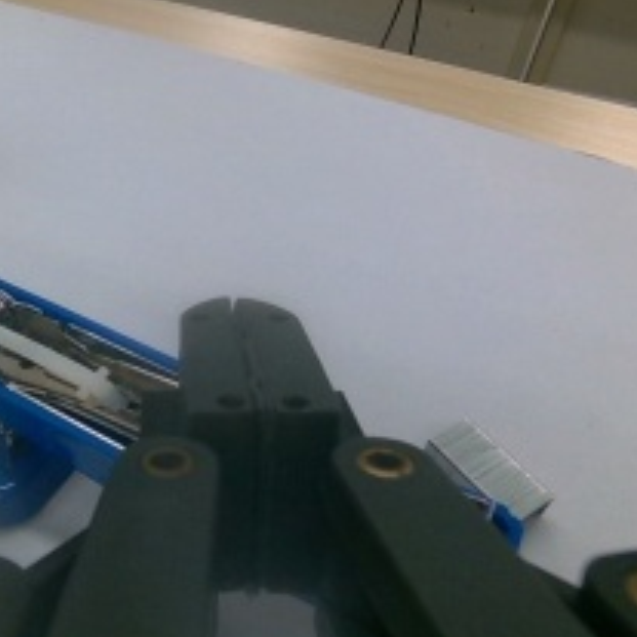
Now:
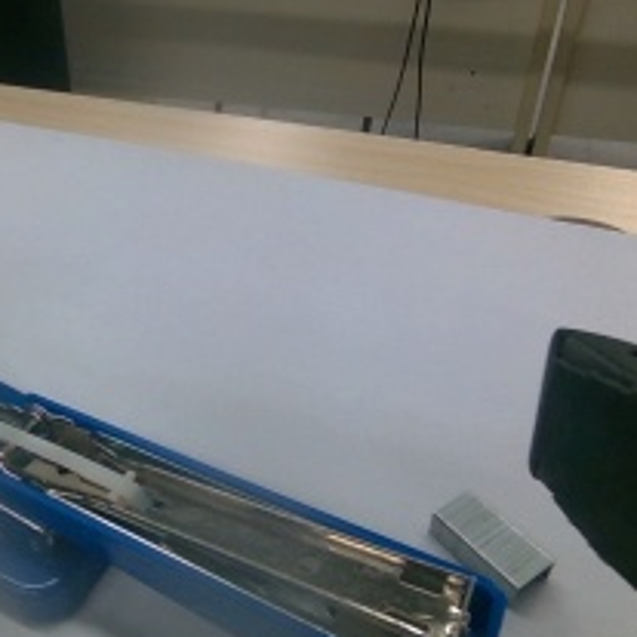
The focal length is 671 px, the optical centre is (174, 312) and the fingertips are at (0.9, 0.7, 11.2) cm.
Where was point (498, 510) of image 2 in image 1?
[497, 443]
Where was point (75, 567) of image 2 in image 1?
[34, 472]
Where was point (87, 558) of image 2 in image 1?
[48, 462]
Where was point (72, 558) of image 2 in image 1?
[31, 462]
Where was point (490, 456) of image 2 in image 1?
[489, 388]
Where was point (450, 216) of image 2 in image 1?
[456, 135]
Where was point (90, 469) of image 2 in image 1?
[58, 363]
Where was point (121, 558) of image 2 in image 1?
[86, 462]
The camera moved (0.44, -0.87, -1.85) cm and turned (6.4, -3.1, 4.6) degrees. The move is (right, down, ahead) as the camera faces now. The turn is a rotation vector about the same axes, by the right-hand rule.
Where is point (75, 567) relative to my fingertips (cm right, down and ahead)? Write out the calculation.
Match in image 1: (34, 472)
Lens distortion: small
Corrected for the turn = (34, 472) rotated by (-6.4, 3.1, -4.6) degrees = (84, 561)
Disparity in x = 84 − 75 = 9 px, too small to triangulate
Estimated depth ≈ 15.3 cm
Right of the camera = (x − centre x) × depth / focal length = (75 − 174) × 15.3 / 671 = -2.3 cm
Down from the camera = (y − centre y) × depth / focal length = (567 − 312) × 15.3 / 671 = 5.8 cm
Offset = (right, down, depth) − fingertips = (-2.3, 5.8, 15.3) − (0.9, 0.7, 11.2) = (-3.2, 5.1, 4.1) cm
Is that point where the fingertips would close? no
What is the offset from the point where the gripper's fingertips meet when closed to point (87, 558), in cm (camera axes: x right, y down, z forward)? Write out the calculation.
Match in image 1: (48, 462)
Lens distortion: small
Corrected for the turn = (48, 462) rotated by (-6.4, 3.1, -4.6) degrees = (97, 550)
Disparity in x = 97 − 87 = 10 px
Pixels from centre = 97 − 174 = -77 px
Depth = (focal length × move right − pixels from centre × move ahead) / disparity = (671 × 0.44 − (-77) × (-1.85)) / 10 = (295.24 − 142.45) / 10 = 152.79 / 10 = 15.3 cm
Right of the camera = (x − centre x) × depth / focal length = (87 − 174) × 15.3 / 671 = -2.0 cm
Down from the camera = (y − centre y) × depth / focal length = (558 − 312) × 15.3 / 671 = 5.6 cm
Offset = (right, down, depth) − fingertips = (-2.0, 5.6, 15.3) − (0.9, 0.7, 11.2) = (-2.9, 4.9, 4.1) cm
Is that point where the fingertips would close? no
